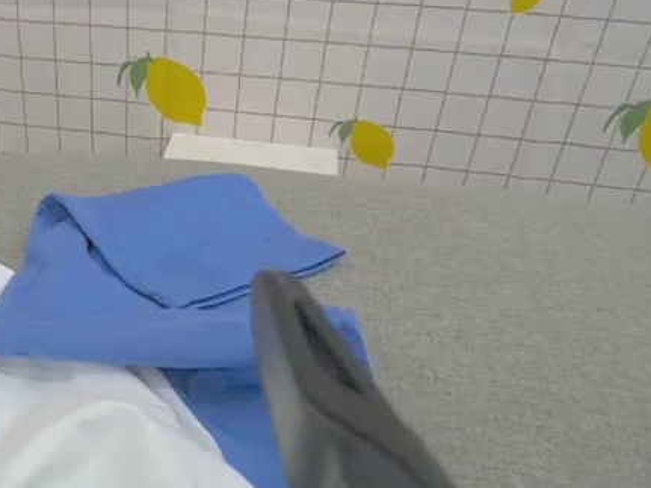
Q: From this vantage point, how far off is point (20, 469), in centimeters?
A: 19.8 cm
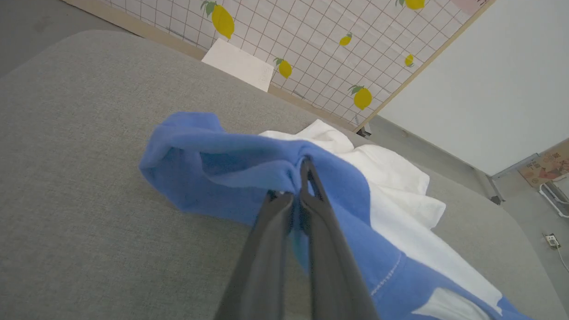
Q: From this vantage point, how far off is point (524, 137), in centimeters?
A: 122.0 cm
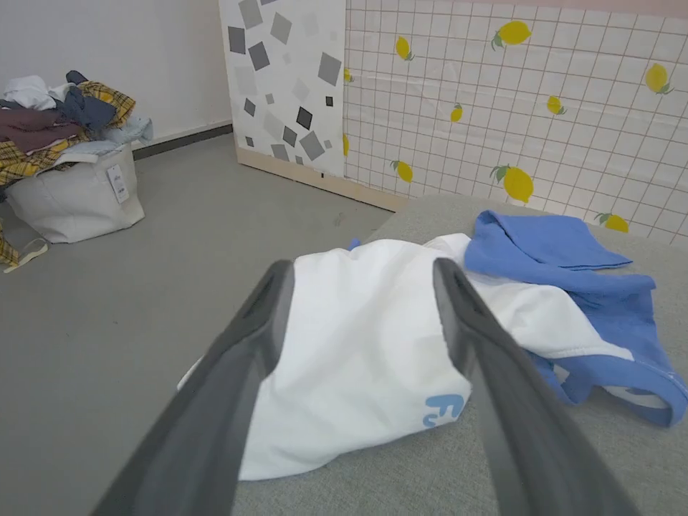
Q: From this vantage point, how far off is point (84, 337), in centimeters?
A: 83.7 cm
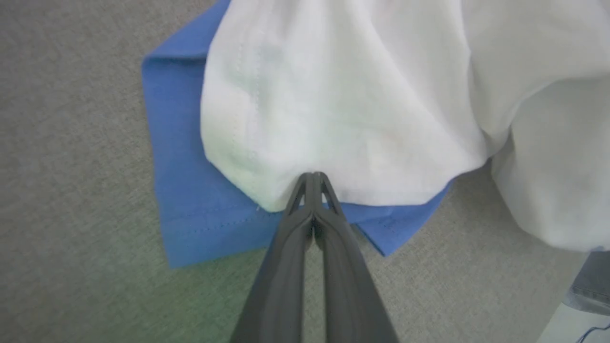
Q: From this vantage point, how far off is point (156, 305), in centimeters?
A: 9.5 cm
